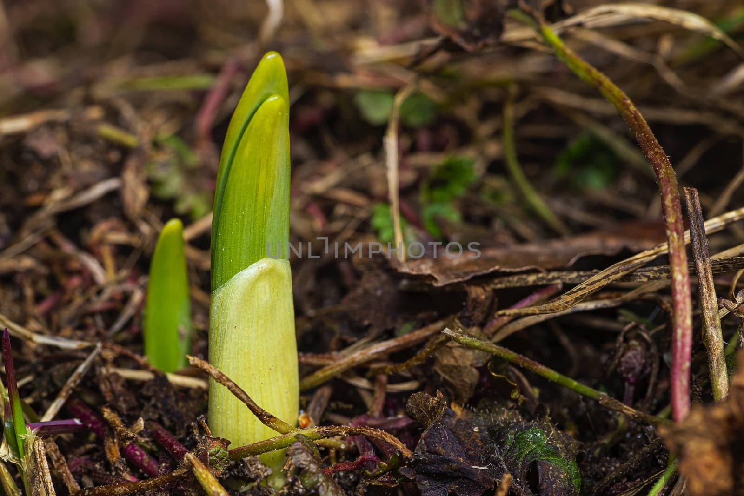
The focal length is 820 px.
Longest side of the green shoot at (251, 266) — how long? A rough figure will do. Reply in plain English.
I make the green shoot at (251, 266) about 5 centimeters.
Guess the length of the smaller green sprout at (167, 302). A rough figure will do. Reply in plain English.
Around 2 centimeters, longest side.
Tell me the width of the green shoot at (251, 266) in the real world. A rough figure will do. Reply in plain English.
That'd be about 1 centimeter.
